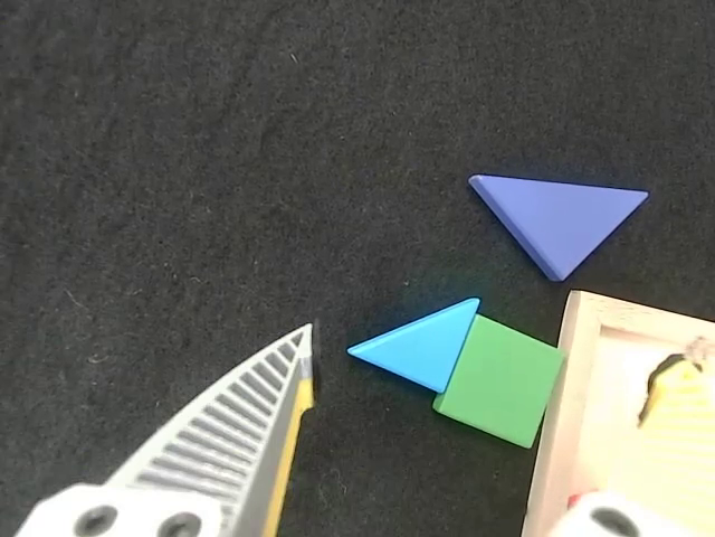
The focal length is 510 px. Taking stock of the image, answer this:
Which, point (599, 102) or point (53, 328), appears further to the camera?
point (599, 102)

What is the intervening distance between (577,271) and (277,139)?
115 millimetres

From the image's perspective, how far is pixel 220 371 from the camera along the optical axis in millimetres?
163

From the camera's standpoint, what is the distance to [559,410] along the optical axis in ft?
0.580

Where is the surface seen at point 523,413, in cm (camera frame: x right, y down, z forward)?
(5.9, 5.0, 16.8)

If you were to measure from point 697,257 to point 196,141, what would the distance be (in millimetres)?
185

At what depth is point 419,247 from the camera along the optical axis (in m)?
0.174

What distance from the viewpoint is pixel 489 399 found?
166 mm

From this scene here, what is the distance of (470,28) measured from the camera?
0.180 meters

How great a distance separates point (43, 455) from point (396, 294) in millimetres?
120

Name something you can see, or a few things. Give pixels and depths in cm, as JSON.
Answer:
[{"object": "green square", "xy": [502, 379], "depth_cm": 16.7}, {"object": "purple triangle", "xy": [559, 218], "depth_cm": 17.4}, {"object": "black desk", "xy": [169, 134], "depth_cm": 16.3}, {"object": "light blue triangle", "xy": [419, 341], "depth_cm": 16.4}]

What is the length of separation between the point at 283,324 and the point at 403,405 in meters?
0.049

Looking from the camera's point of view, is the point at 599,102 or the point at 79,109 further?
the point at 599,102

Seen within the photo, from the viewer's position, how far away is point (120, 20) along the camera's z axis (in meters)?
0.162

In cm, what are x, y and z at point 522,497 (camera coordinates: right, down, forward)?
(6.1, 8.1, 17.6)

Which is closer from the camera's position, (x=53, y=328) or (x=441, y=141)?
(x=53, y=328)

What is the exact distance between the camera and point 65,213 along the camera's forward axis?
0.158 metres

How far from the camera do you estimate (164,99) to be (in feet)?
0.536
